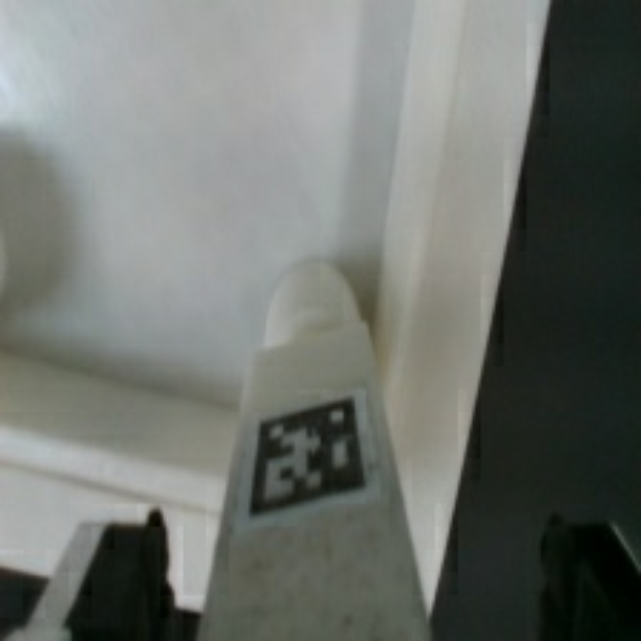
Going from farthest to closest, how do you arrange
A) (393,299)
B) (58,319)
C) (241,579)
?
(58,319) > (393,299) > (241,579)

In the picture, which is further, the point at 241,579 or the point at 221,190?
the point at 221,190

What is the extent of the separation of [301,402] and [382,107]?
0.219 ft

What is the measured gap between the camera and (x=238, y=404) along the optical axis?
157 millimetres

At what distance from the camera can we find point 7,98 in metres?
0.134

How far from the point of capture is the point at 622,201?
0.495 ft

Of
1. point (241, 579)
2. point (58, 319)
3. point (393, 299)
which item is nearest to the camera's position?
point (241, 579)

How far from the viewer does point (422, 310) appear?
12.5 centimetres

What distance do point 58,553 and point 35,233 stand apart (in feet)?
0.185

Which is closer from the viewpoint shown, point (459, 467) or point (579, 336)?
point (459, 467)

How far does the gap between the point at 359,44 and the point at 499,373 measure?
3.20 inches

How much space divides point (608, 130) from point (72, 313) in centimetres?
17.7

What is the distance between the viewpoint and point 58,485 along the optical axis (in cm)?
13.3

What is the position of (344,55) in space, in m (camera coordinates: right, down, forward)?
(0.006, -0.044, 0.136)

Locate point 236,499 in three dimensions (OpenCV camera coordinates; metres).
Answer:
(-0.016, 0.018, 0.080)

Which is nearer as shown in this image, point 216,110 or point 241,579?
point 241,579

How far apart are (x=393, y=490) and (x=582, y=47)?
11.3 centimetres

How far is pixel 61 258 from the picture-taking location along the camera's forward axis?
145mm

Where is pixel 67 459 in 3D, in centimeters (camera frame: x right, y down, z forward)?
(-7.5, 2.3, 13.2)

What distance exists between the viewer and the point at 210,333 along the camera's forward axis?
0.151 m

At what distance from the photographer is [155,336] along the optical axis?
151mm

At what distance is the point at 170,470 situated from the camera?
134 millimetres

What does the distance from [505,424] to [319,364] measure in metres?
0.091
